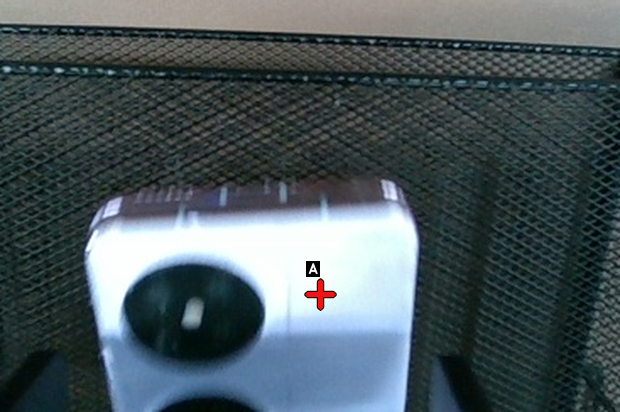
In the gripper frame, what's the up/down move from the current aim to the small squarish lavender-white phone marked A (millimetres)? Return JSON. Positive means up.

{"up_mm": 27}

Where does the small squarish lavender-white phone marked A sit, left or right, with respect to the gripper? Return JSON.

{"estimate": "right"}

